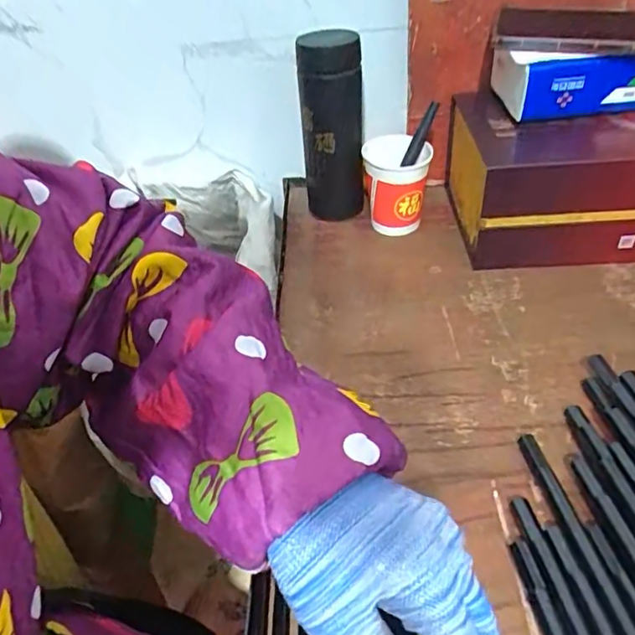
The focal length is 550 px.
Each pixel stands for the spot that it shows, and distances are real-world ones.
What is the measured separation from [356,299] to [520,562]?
0.262 m

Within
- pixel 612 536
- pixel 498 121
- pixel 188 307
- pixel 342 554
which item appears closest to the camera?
pixel 342 554

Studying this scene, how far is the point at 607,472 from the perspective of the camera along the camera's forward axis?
0.346 m

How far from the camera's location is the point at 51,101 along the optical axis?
616mm

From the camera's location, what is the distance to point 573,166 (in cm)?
45.4

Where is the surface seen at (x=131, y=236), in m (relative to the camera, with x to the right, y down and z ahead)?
(-0.105, -0.046, 0.310)

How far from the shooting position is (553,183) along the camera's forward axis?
0.470 metres

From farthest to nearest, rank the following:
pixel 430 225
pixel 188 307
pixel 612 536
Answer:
pixel 430 225 > pixel 612 536 > pixel 188 307

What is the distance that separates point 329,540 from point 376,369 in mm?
254

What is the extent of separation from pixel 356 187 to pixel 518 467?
13.40 inches

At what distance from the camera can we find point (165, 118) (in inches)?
24.62

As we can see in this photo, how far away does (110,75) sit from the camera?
1.999 feet

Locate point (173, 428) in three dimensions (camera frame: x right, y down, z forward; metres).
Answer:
(-0.070, 0.054, 0.267)

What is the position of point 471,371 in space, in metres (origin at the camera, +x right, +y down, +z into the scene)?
(0.124, 0.043, 0.442)

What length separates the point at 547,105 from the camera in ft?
1.737

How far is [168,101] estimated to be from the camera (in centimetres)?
61.5

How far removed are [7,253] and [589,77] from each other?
0.486 m

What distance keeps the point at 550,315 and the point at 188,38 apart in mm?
458

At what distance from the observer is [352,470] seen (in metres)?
0.223

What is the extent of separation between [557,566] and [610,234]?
1.047 ft

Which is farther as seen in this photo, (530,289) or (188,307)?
(530,289)

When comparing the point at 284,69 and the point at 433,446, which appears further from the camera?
the point at 284,69

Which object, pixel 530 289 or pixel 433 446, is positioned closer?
pixel 433 446
